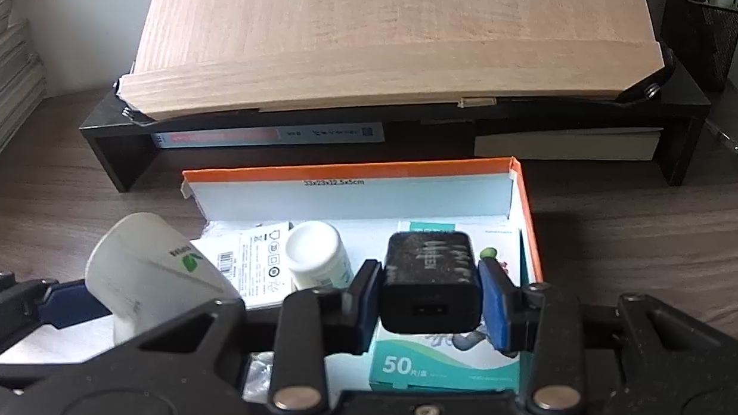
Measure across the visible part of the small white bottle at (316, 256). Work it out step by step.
True size ≈ 3.0 cm
Edge pixels: (287, 265), (345, 249)
Size in the image = √((345 - 287)² + (265 - 249)²) = 60 px
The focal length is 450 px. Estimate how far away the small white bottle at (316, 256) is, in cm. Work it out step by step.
Depth = focal length × true size / size in the image = 450 × 3.0 / 60 = 22.5 cm
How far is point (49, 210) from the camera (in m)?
0.33
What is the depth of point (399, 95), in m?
0.25
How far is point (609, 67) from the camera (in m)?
0.25
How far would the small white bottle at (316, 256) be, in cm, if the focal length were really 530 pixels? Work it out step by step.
Depth = focal length × true size / size in the image = 530 × 3.0 / 60 = 26.5 cm
